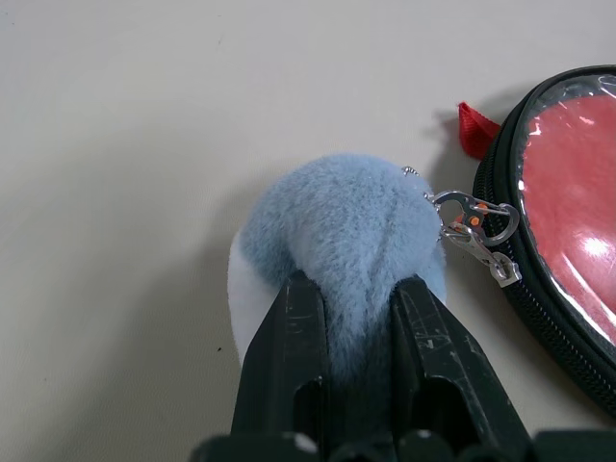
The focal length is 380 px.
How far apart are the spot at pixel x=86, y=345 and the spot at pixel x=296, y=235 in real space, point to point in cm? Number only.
8.6

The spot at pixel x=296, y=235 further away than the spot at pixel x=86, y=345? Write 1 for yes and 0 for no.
0

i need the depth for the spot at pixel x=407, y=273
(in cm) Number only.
8.2

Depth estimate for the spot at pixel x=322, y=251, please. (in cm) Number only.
8.1

